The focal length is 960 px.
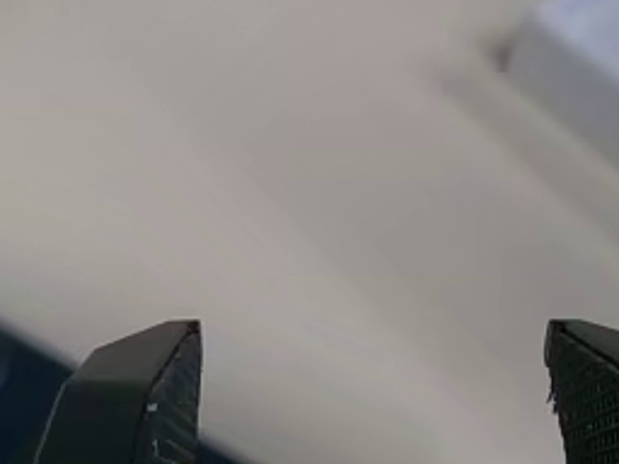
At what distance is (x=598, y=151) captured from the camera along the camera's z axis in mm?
242

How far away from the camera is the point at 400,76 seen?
0.25 m

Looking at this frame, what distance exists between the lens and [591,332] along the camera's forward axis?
96mm

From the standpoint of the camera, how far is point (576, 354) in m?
0.09

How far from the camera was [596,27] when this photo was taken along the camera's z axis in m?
0.27

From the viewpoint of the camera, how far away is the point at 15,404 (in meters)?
0.16

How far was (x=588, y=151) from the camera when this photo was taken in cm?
24.3
